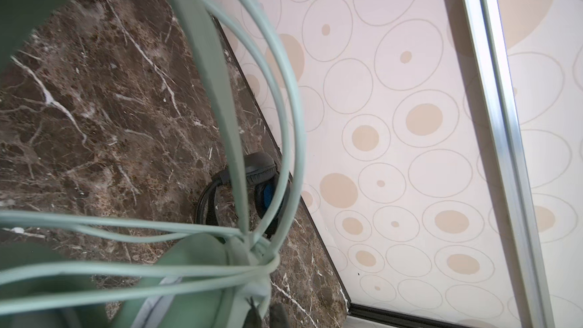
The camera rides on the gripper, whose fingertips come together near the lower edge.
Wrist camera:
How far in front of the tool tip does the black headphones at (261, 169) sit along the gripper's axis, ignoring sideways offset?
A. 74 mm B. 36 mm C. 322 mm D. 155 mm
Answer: C.
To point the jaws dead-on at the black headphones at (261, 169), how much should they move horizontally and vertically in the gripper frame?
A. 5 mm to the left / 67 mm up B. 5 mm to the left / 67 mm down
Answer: B.
